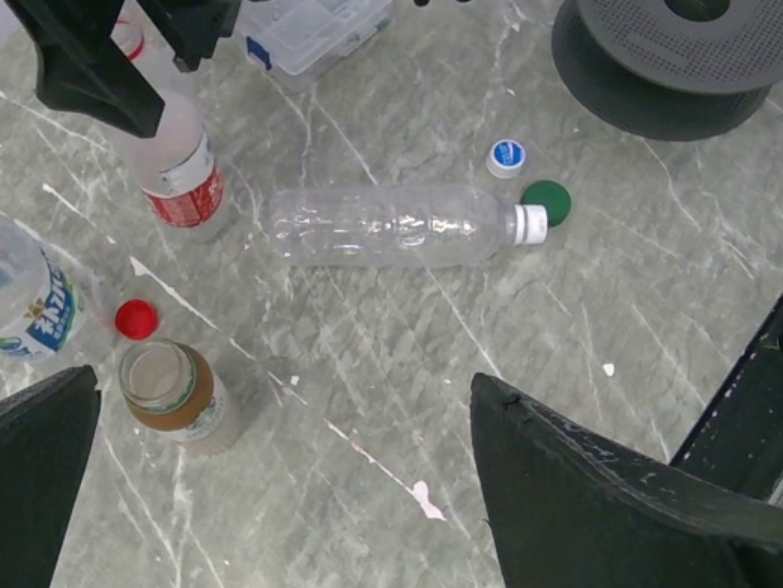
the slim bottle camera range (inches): 20.8
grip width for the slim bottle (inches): 2.6
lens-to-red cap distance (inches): 20.7
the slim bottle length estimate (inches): 8.7
